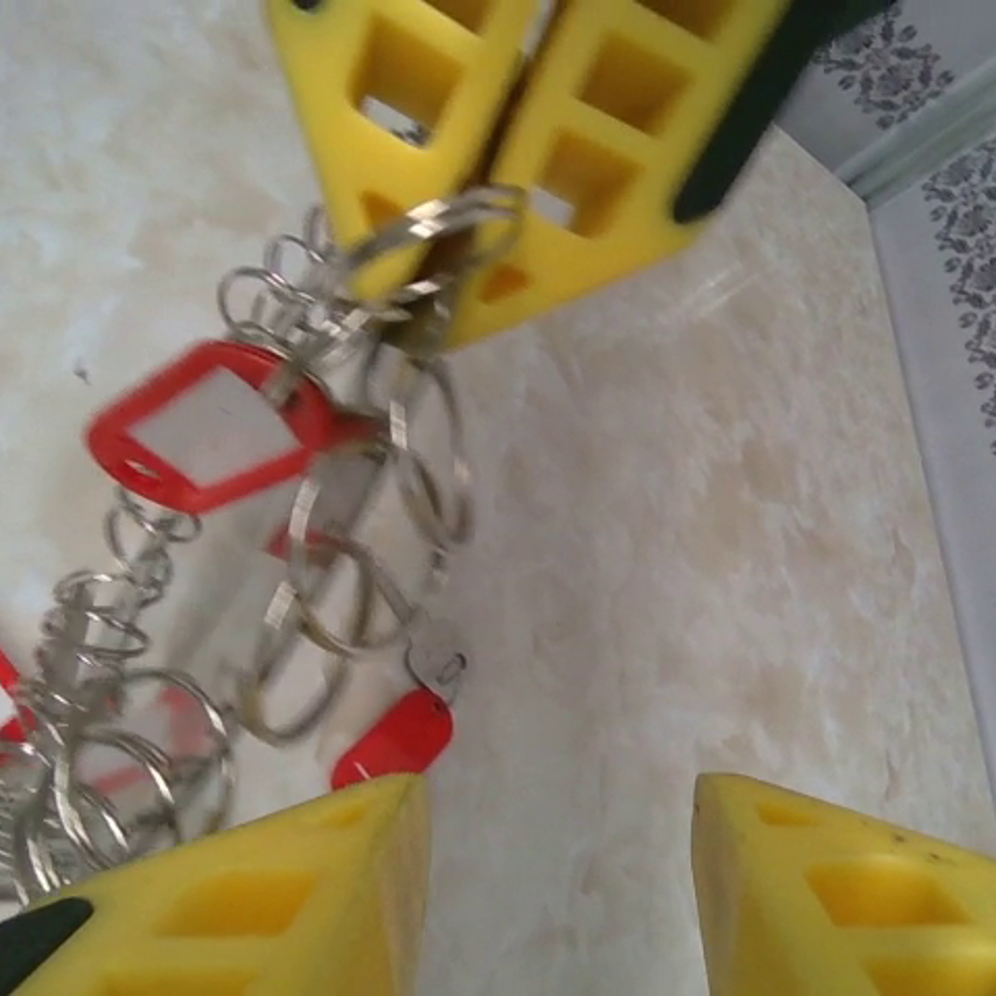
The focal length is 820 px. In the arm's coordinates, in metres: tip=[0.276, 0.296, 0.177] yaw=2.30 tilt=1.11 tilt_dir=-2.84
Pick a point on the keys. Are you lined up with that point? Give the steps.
Keys: at (206, 430)
Going straight down, the gripper lands at: (143, 892)
Error right in the image ~ -0.042 m, ignoring height (the point only appears right of the landing spot because of the viewpoint)
Error up in the image ~ 0.048 m
Image right, in the arm's axes = (cos(yaw), sin(yaw)) = (cos(2.30), sin(2.30)) = (-0.666, 0.746)
Image up, in the arm's axes = (-sin(yaw), cos(yaw)) = (-0.746, -0.666)
Move = error right * image right + error up * image up = -0.042 * (-0.666, 0.746) + 0.048 * (-0.746, -0.666) = (-0.008, -0.063) m
Goal = tip + move = (0.276, 0.296) + (-0.008, -0.063) = (0.268, 0.233) m
Distance to move = sqrt((-0.008)**2 + (-0.063)**2) = 0.064 m
Lined up (within 0.02 m)? 0.064 >= 0.02, so no
